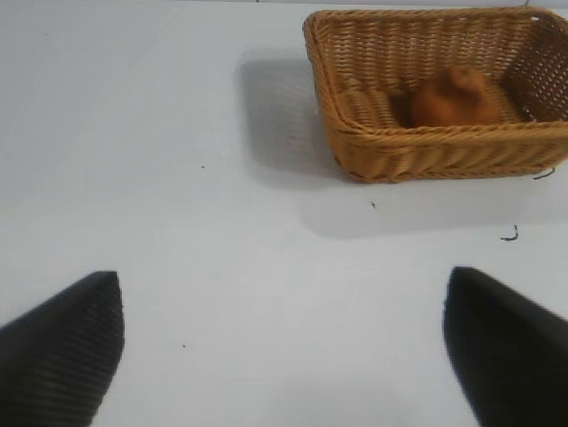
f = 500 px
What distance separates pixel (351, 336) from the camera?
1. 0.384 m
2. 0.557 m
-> 1. 0.384 m
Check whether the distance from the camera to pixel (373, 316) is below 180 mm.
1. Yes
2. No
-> 2. No
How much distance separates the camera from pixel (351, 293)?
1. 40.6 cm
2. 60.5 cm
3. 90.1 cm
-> 1. 40.6 cm
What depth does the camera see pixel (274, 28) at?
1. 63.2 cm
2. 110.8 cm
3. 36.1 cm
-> 1. 63.2 cm
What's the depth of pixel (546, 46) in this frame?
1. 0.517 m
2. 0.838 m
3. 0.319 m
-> 1. 0.517 m
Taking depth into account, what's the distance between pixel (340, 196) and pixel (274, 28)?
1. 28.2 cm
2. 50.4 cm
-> 1. 28.2 cm
